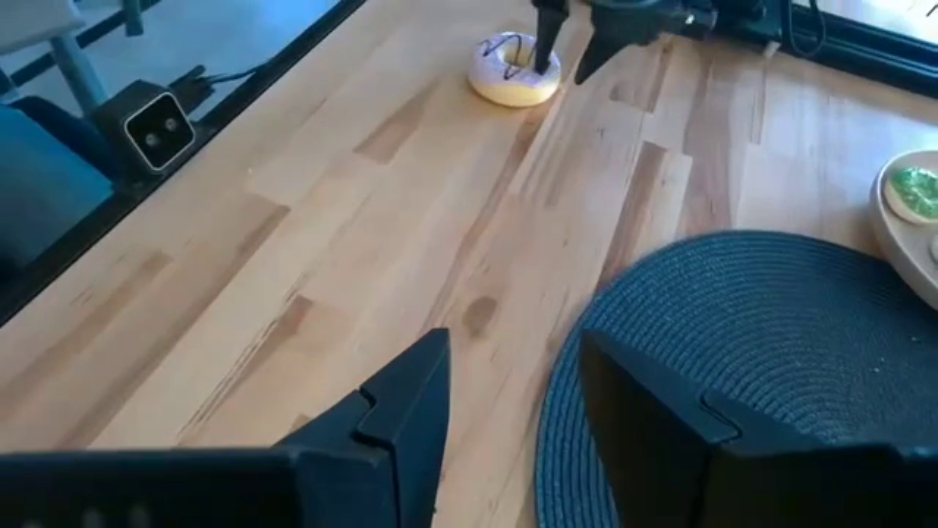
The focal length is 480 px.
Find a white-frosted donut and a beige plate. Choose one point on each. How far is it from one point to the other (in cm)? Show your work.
White-frosted donut: at (506, 81), depth ≈ 41.0 cm
Beige plate: at (903, 239), depth ≈ 36.4 cm
Offset across the image ≈ 33.4 cm
Depth offset = 41.0 - 36.4 = 4.6 cm
Straight-line distance = √(offset across the image² + depth offset²) = √(33.4² + 4.6²) = 33.7 cm
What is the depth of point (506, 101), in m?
0.42
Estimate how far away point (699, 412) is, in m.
0.07
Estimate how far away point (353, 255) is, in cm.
33.0
